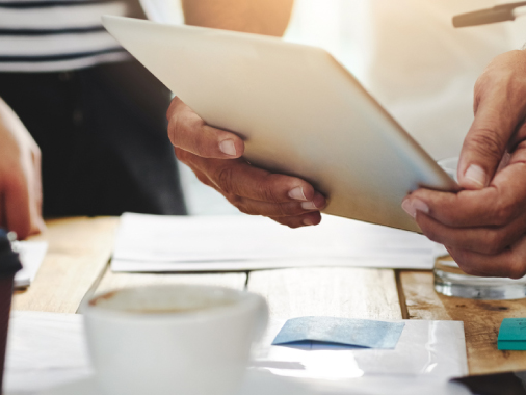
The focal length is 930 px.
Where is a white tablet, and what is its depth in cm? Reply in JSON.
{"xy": [290, 114], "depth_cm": 53.9}
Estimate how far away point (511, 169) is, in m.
0.580
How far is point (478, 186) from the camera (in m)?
0.560
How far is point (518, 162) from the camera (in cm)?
59.0
